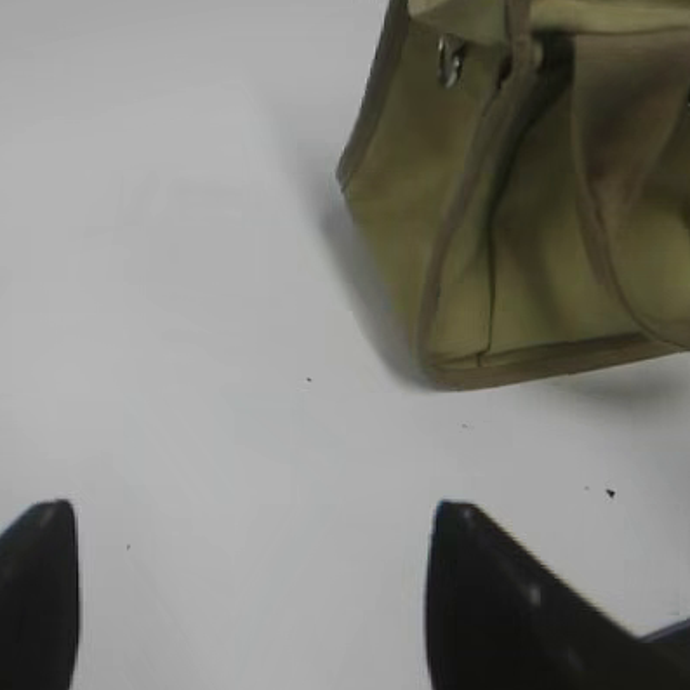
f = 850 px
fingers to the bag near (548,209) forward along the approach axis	25.0cm.
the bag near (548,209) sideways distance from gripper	Right: 12.5cm.
